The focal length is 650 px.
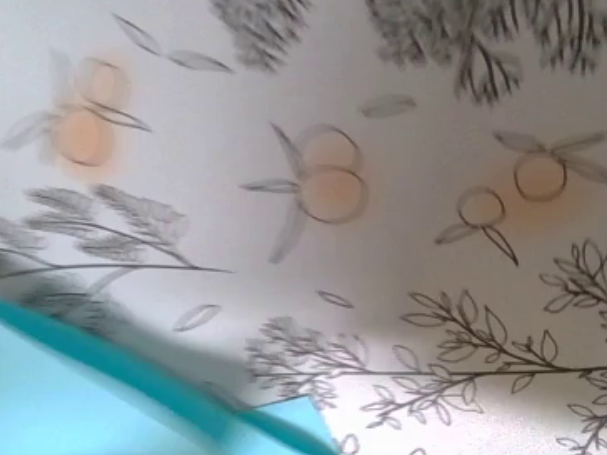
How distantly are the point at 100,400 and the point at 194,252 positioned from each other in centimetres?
3.7

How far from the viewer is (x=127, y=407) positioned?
12.3cm

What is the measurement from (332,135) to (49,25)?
0.054 metres

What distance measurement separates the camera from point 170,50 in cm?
10.5

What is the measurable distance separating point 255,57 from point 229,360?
5.5 centimetres

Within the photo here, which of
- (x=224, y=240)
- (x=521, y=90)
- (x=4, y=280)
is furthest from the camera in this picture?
(x=4, y=280)

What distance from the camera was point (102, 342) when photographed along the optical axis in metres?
0.130

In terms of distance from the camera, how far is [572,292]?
3.63 inches

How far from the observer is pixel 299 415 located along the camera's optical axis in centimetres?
11.8

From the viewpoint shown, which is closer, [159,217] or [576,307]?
[576,307]

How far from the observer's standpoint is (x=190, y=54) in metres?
0.103

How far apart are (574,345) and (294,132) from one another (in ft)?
0.171

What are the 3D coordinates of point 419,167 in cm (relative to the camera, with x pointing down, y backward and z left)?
(-0.9, -9.5, -1.7)

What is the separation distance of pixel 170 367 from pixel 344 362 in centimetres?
3.7

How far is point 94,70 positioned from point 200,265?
3.8cm

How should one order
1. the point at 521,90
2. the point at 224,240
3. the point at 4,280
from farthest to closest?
the point at 4,280
the point at 224,240
the point at 521,90

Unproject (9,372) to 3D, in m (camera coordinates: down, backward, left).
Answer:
(0.030, -0.133, 0.061)

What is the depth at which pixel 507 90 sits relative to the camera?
87 mm

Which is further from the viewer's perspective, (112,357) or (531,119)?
(112,357)

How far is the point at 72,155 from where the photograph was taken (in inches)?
4.69

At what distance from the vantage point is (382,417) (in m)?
0.111

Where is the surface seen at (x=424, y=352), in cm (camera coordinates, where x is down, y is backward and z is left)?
(2.0, -10.4, -1.9)
